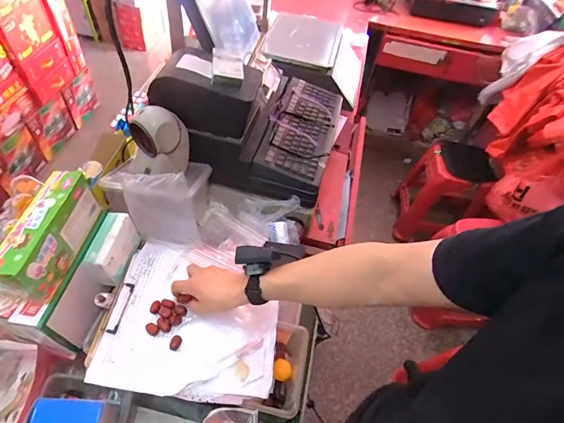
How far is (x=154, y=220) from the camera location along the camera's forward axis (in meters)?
0.65

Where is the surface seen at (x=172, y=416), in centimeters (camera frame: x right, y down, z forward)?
(-23.7, 43.7, 71.6)

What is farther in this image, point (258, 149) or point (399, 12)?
point (399, 12)

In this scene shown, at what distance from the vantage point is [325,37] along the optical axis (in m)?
1.36

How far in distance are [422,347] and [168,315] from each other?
131.3 centimetres

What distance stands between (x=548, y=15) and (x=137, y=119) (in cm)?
216.5

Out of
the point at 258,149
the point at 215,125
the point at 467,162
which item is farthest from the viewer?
the point at 467,162

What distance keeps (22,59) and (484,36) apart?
2.38 meters

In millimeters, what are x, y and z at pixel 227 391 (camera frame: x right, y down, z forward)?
(-92, 302, 567)

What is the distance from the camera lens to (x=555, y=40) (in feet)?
5.21

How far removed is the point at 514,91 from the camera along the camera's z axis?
5.040 feet

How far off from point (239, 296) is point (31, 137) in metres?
1.89

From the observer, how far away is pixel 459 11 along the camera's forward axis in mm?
1876

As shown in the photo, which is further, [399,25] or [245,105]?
[399,25]

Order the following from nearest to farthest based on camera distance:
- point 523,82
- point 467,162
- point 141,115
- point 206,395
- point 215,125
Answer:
point 206,395 < point 141,115 < point 215,125 < point 523,82 < point 467,162

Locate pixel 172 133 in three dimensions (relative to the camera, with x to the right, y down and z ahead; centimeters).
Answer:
(-21.5, -15.0, 64.9)

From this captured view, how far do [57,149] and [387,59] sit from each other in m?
1.97

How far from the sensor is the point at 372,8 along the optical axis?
1913 millimetres

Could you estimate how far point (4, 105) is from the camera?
161.4 centimetres

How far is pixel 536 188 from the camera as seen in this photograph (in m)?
1.39

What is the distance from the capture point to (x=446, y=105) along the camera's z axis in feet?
6.86

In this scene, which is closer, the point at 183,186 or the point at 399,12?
the point at 183,186

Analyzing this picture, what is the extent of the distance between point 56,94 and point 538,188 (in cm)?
243.9
